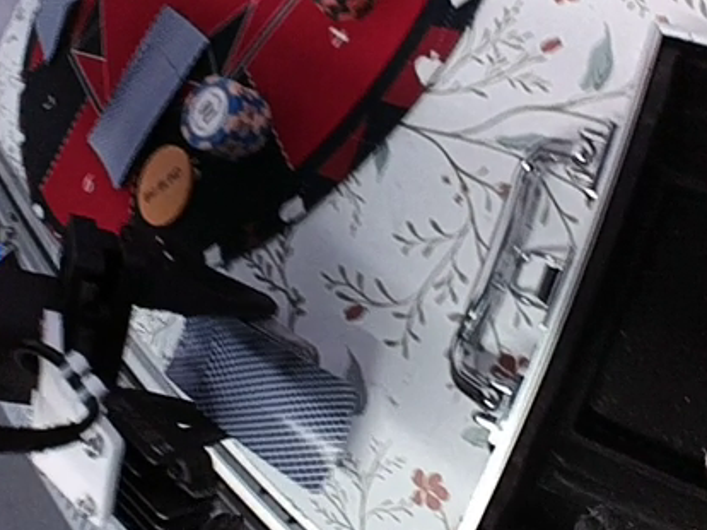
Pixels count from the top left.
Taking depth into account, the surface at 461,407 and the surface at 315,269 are 0.096 m apart.
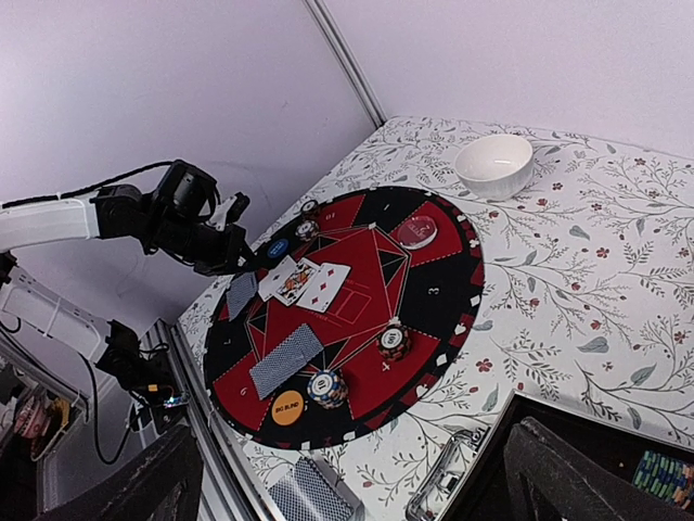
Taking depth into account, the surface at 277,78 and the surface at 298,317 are 0.535 m apart.
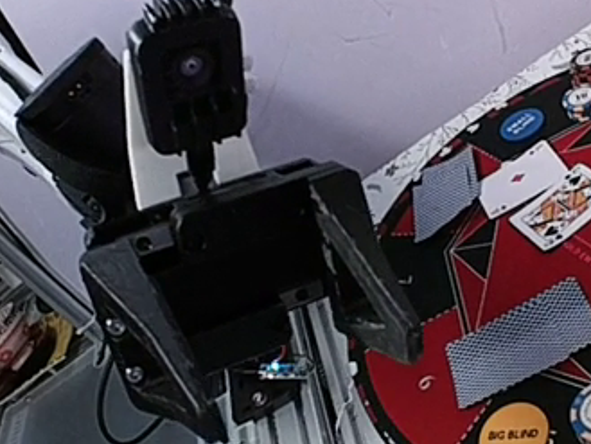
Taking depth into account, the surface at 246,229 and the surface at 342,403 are 0.307 m apart.
